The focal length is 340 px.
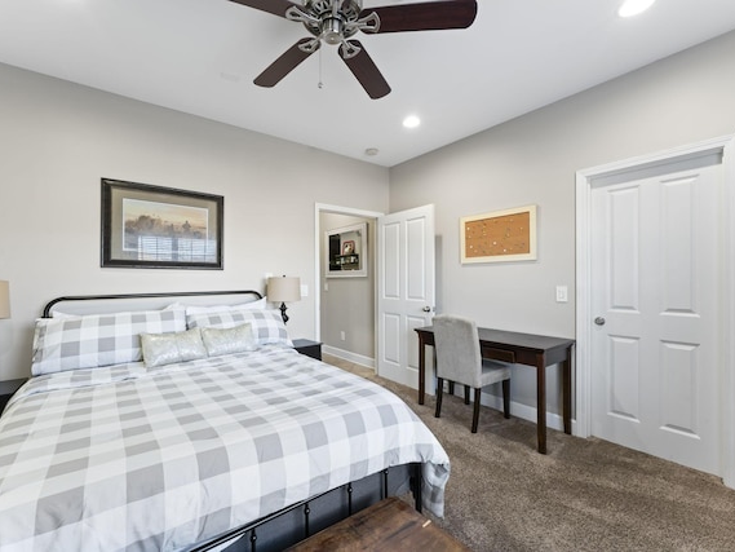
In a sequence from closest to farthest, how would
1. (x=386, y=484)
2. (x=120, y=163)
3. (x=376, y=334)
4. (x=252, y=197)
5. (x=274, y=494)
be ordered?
(x=274, y=494) < (x=386, y=484) < (x=120, y=163) < (x=252, y=197) < (x=376, y=334)

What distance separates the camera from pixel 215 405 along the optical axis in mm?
1536

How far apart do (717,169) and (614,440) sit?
200 centimetres

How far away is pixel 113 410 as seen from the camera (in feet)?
4.84

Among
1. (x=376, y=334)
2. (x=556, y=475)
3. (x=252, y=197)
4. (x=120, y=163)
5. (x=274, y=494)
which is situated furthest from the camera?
(x=376, y=334)

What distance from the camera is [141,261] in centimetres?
278

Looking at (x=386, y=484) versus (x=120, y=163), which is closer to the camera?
(x=386, y=484)

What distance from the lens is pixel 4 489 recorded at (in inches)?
36.3

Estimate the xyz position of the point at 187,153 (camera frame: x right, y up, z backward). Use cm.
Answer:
(-162, 111, -304)

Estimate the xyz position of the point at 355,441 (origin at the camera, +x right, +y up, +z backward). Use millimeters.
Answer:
(-50, -681, -1406)

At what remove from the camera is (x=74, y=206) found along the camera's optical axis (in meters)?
2.52

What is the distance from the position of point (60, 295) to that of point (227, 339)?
4.24 feet

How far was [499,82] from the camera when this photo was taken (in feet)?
8.57

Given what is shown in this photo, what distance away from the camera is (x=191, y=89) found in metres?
2.66

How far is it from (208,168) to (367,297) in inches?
103

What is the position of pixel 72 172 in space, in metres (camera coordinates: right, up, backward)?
(-2.23, 0.78, -2.53)

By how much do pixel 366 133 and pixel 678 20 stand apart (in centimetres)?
234

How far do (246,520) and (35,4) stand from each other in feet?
9.17

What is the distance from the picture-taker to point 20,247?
91.9 inches

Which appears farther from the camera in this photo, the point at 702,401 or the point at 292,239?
the point at 292,239

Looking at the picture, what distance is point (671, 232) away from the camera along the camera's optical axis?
7.91 feet

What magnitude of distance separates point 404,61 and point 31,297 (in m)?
3.10
